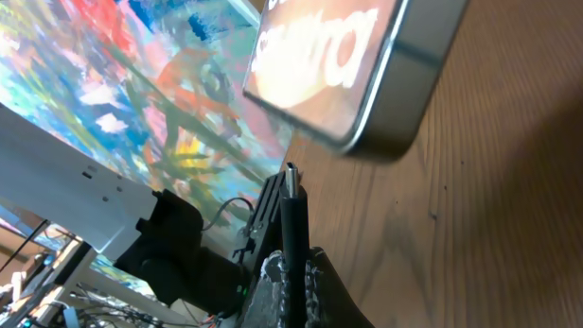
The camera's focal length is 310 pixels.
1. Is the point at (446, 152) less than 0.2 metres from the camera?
nope
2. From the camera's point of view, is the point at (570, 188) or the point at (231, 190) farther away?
point at (231, 190)
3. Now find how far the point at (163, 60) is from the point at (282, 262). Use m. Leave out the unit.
0.934
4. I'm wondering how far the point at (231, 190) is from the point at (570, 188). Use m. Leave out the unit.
1.167
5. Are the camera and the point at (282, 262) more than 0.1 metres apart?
nope
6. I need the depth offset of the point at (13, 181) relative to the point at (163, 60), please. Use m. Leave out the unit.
-0.641
